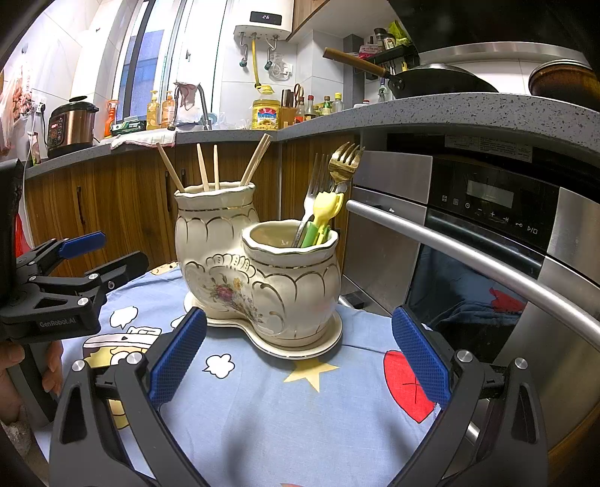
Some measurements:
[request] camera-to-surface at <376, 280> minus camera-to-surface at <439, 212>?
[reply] ~15.1 centimetres
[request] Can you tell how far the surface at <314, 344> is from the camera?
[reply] ~19.9 centimetres
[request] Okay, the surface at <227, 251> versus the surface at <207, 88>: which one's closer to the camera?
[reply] The surface at <227, 251>
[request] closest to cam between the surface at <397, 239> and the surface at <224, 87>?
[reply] The surface at <397, 239>
